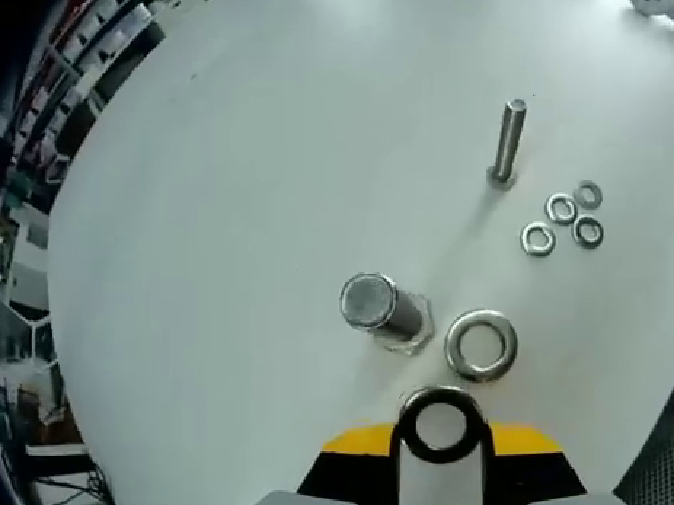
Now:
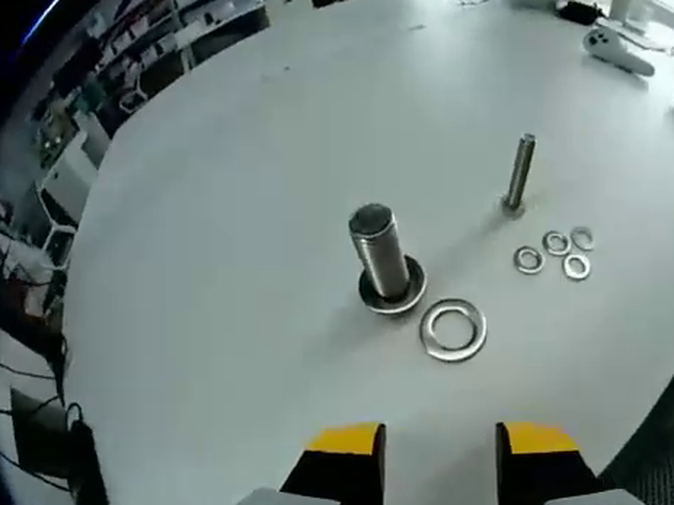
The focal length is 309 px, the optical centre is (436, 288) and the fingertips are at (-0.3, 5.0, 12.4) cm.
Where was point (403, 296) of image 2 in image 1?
[418, 329]
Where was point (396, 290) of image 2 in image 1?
[411, 328]
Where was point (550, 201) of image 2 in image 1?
[541, 157]
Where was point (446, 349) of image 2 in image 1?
[478, 367]
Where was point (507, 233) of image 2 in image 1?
[505, 209]
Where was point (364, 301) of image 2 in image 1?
[382, 342]
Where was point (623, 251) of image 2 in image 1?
[630, 197]
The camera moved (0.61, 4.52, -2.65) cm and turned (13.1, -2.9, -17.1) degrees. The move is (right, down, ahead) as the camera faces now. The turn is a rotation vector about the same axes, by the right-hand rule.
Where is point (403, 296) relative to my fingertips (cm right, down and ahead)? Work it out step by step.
Same point in image 1: (418, 329)
Lens distortion: small
Without the rotation = (418, 329) rotated by (-13.1, 2.9, 17.1) degrees = (410, 398)
Shift in y = 398 - 296 = 102 px
Pixels from centre = 398 - 288 = 110 px
Depth = (focal length · move down - pixels from centre · move ahead) / shift = (309 · 4.52 - 110 · (-2.65)) / 102 = (1396.68 - (-291.5)) / 102 = 1688.18 / 102 = 16.6 cm
Right of the camera = (x - centre x) · depth / focal length = (403 - 436) · 16.6 / 309 = -1.8 cm
Down from the camera = (y - centre y) · depth / focal length = (296 - 288) · 16.6 / 309 = 0.4 cm
Offset = (right, down, depth) - fingertips = (-1.8, 0.4, 16.6) - (-0.3, 5.0, 12.4) = (-1.5, -4.6, 4.2) cm
Would closing now pinch that exact spot? no
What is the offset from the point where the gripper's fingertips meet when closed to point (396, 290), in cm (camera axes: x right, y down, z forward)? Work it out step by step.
Same point in image 1: (411, 328)
Lens distortion: small
Without the rotation = (411, 328) rotated by (-13.1, 2.9, 17.1) degrees = (404, 394)
Shift in y = 394 - 290 = 104 px
Pixels from centre = 394 - 288 = 106 px
Depth = (focal length · move down - pixels from centre · move ahead) / shift = (309 · 4.52 - 106 · (-2.65)) / 104 = (1396.68 - (-280.9)) / 104 = 1677.58 / 104 = 16.1 cm
Right of the camera = (x - centre x) · depth / focal length = (396 - 436) · 16.1 / 309 = -2.1 cm
Down from the camera = (y - centre y) · depth / focal length = (290 - 288) · 16.1 / 309 = 0.1 cm
Offset = (right, down, depth) - fingertips = (-2.1, 0.1, 16.1) - (-0.3, 5.0, 12.4) = (-1.8, -4.9, 3.7) cm
Would closing now pinch that exact spot? no
